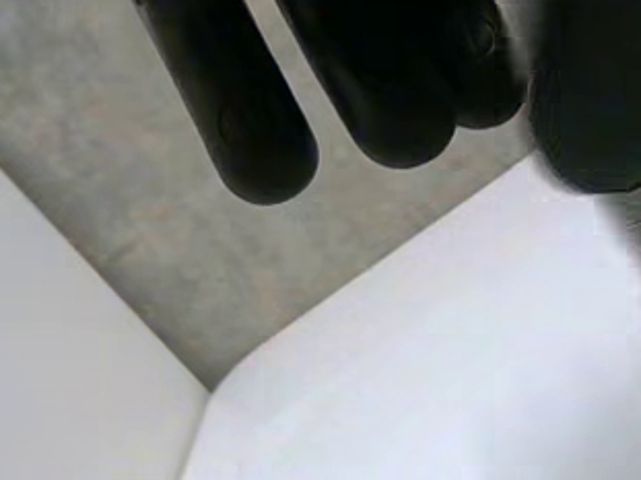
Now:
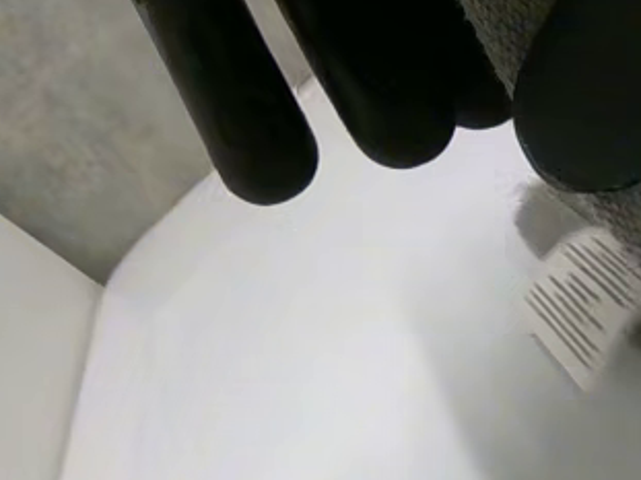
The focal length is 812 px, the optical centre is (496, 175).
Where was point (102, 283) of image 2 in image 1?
[211, 390]
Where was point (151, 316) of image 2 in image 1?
[249, 434]
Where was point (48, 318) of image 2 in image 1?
[161, 419]
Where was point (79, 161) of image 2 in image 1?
[211, 277]
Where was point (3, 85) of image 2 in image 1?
[161, 204]
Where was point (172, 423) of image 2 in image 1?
out of view
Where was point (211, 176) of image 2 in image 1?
[322, 305]
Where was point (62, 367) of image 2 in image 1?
[165, 468]
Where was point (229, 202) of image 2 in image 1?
[334, 337]
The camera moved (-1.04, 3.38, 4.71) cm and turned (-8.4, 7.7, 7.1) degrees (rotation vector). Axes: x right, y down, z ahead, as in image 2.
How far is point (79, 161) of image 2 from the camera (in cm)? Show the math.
In image 1: (211, 277)
Lens distortion: small
With the camera's turn undone = (211, 277) rotated by (8.4, -7.7, -7.1) degrees = (94, 203)
Parallax in y = 203 - 161 = 42 px
Pixels from centre = 203 - 175 = 28 px
Depth = (focal length × move down - pixels from centre × move ahead) / parallax = (812 × 3.38 - 28 × 4.71) / 42 = (2744.56 - 131.88) / 42 = 2612.68 / 42 = 62.2 cm
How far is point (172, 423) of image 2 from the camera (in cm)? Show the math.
In image 1: out of view, so can't triangulate
Depth ≈ 38.3 cm
